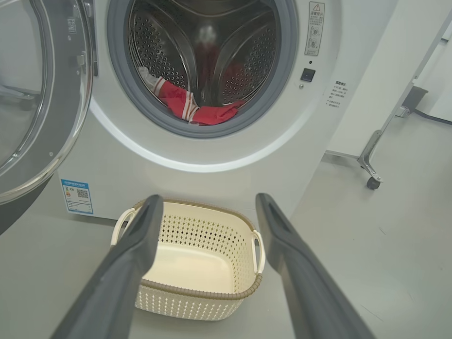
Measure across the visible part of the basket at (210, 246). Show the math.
True size: about 24.8 cm
Edge pixels: (190, 318), (221, 208)
Size in the image = sqrt((221 - 190)^2 + (318 - 208)^2) = 114 px
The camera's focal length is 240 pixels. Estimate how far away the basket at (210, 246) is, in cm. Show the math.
Distance = focal length * true size / size in the image = 240 * 24.8 / 114 = 52.2 cm
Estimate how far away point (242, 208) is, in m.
0.64
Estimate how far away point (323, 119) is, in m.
0.48
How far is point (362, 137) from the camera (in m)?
1.17
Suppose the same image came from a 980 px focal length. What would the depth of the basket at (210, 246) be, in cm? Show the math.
Distance = focal length * true size / size in the image = 980 * 24.8 / 114 = 213.2 cm
